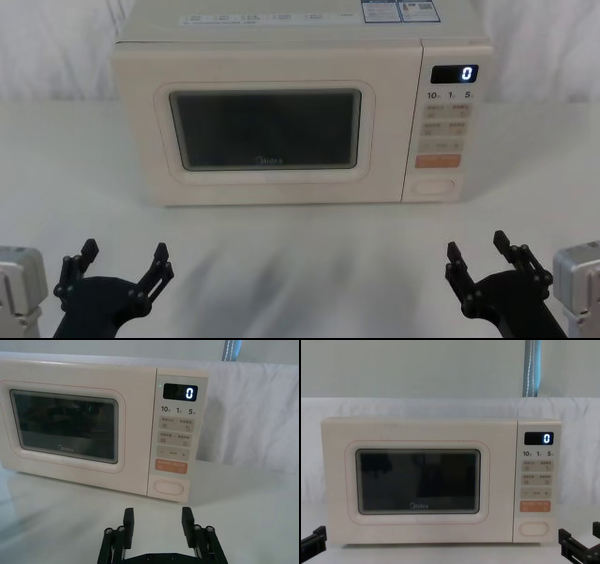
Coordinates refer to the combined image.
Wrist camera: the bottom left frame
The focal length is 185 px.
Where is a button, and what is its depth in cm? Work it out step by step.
Location: (168, 487)
Endpoints: (153, 485), (183, 490)
Size in pixels = sqrt((183 - 153)^2 + (490 - 485)^2) = 30 px
True size ≈ 5.6 cm
Distance = focal length * true size / size in pixels = 185 * 5.6 / 30 = 34.5 cm
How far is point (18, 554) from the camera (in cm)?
25.2
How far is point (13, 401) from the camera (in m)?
0.35
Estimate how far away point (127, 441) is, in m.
0.34
